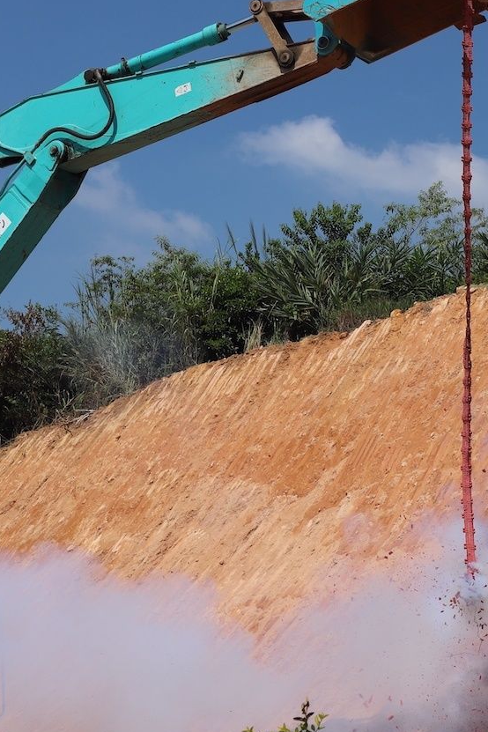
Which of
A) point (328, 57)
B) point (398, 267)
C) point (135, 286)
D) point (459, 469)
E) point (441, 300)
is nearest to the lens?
point (328, 57)

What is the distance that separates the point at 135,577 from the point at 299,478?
3.03m

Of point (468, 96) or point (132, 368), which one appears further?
point (132, 368)

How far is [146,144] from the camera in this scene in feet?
32.7

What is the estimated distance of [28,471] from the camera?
23.7 m

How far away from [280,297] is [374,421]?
19.3 ft

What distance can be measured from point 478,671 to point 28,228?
19.2 feet

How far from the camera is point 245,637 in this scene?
47.7 feet

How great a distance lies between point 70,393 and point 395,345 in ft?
35.6

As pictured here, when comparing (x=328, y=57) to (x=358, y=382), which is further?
(x=358, y=382)

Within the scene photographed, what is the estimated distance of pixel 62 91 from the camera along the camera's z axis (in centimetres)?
1012

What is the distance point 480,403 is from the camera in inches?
590

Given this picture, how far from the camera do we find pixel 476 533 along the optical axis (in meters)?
13.1

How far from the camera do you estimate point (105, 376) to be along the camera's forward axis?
81.7 feet

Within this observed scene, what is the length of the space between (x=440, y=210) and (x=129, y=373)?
35.5 ft

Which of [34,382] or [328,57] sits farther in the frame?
[34,382]

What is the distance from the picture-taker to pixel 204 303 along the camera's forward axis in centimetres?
2322

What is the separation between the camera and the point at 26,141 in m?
10.2

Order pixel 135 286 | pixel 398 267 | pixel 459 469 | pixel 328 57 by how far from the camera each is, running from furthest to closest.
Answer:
pixel 135 286, pixel 398 267, pixel 459 469, pixel 328 57

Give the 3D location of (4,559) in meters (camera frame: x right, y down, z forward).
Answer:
(-4.31, 3.50, 21.63)

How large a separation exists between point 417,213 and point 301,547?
16.6 meters

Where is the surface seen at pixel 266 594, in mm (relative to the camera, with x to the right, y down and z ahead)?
(287, 2889, 15016)

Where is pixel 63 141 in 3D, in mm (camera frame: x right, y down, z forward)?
(-1515, -1893, 10024)
